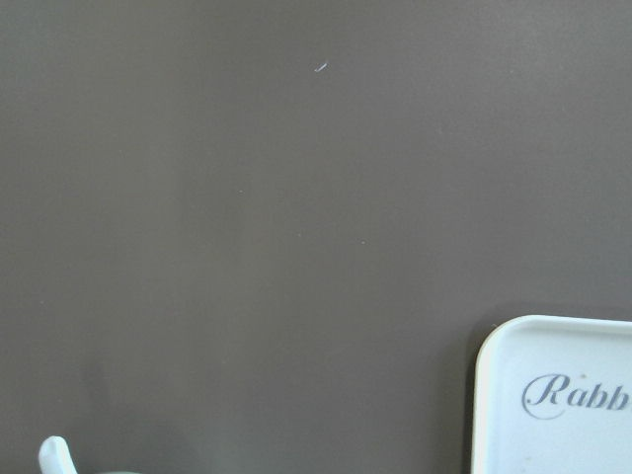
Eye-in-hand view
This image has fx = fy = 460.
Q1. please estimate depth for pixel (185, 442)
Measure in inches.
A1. about 12.6 inches

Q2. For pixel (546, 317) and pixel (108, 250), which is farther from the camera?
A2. pixel (108, 250)

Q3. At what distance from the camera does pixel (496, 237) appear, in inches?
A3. about 11.4 inches

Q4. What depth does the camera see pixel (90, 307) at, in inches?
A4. about 13.4 inches

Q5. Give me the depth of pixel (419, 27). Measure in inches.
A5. about 12.1 inches

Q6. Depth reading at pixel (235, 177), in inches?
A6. about 12.8 inches

